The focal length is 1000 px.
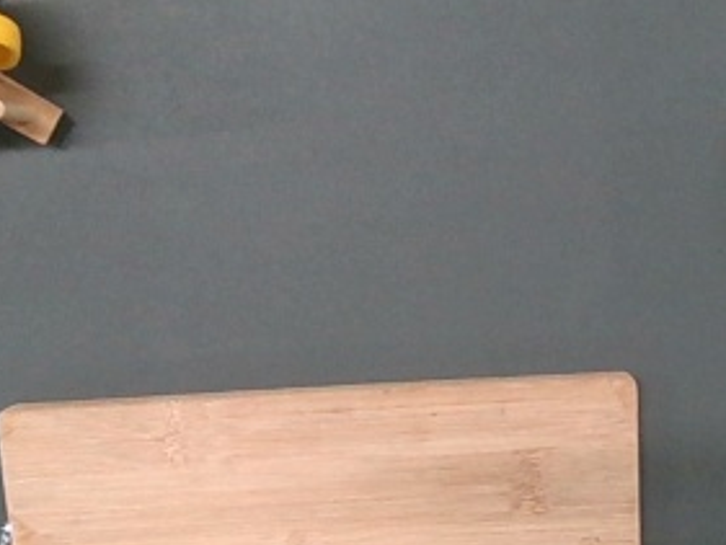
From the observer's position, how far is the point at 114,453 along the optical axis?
20.54 inches

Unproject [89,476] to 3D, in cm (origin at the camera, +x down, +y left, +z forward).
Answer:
(10.7, 14.3, 52.3)

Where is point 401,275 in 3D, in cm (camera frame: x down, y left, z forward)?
(0.2, -2.0, 51.9)

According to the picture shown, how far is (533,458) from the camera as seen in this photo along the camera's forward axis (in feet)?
1.68

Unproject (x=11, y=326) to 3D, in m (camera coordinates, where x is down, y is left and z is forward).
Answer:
(0.029, 0.183, 0.527)

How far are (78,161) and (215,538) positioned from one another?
207mm

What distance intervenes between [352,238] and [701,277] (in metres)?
0.18

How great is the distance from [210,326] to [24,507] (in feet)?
0.45

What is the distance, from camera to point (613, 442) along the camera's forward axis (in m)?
0.51

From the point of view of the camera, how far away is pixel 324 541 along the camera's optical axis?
520 mm

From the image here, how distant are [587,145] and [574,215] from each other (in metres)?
0.04

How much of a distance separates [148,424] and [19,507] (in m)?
0.08

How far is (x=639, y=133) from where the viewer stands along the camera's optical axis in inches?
20.07

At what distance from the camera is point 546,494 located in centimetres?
51.3

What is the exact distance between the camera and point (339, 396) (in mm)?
515

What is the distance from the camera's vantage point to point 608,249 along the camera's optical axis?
51.4 cm

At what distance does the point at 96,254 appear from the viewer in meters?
0.52

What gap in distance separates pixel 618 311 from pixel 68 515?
0.31 m
